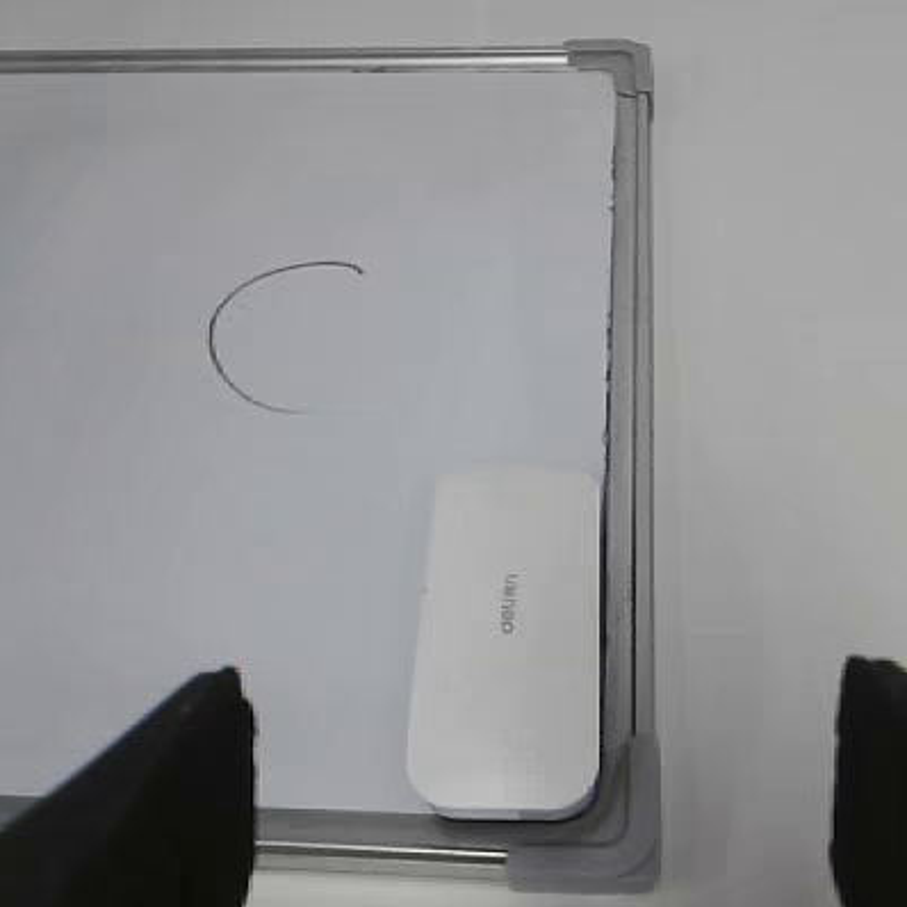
Planning a pinch grasp: is the eraser at (504,646) narrower than the 0.08 m finger gap?
[A] Yes [B] No
[A] Yes

From this vantage point, how far off is the eraser at (504,646)?
[A] 0.374 m [B] 0.171 m
[A] 0.374 m

